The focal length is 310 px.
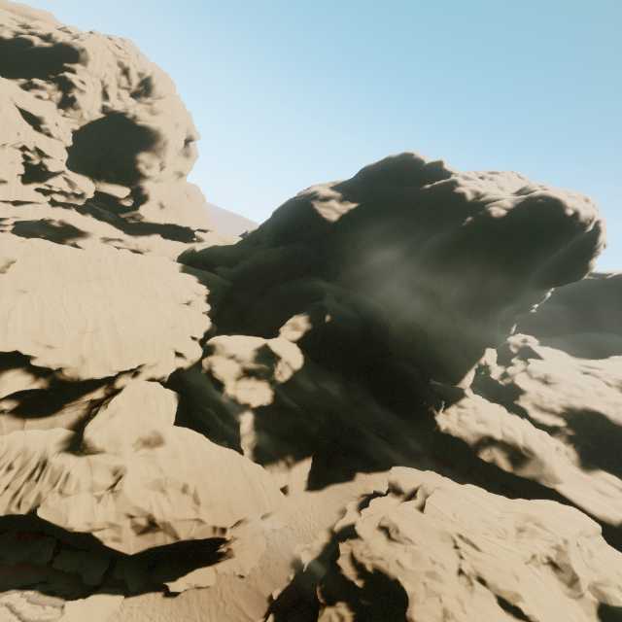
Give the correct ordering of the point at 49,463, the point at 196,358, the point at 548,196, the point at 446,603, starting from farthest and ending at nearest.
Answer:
1. the point at 548,196
2. the point at 196,358
3. the point at 49,463
4. the point at 446,603

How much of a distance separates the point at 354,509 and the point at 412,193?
42282 mm

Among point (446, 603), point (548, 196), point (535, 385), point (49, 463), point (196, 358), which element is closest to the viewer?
point (446, 603)

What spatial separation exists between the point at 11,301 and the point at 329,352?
29.0 metres

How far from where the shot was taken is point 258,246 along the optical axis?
55.0 metres

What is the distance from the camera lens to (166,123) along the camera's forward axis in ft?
233

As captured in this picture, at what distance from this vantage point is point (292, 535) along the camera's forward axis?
22953 mm

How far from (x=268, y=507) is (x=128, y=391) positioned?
14.0m

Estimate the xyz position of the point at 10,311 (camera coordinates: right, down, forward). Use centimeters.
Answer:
(-2465, 4, 2548)

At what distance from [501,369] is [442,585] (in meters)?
38.1

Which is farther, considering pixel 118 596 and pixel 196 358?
pixel 196 358

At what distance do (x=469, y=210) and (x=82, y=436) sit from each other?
1871 inches

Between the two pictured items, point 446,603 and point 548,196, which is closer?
point 446,603

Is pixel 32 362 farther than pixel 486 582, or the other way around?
pixel 32 362

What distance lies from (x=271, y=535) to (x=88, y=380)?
18.5 metres

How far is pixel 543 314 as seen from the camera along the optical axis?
190ft

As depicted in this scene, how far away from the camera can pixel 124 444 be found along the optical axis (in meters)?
22.1

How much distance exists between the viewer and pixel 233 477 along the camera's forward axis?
22438mm

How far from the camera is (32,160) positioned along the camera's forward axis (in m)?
56.2

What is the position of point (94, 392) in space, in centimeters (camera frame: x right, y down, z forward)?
(-1739, 653, 2502)

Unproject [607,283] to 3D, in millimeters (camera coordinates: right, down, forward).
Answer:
(53671, -5007, 56219)

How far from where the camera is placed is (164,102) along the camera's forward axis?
69.7 metres

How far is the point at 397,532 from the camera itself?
19531 mm
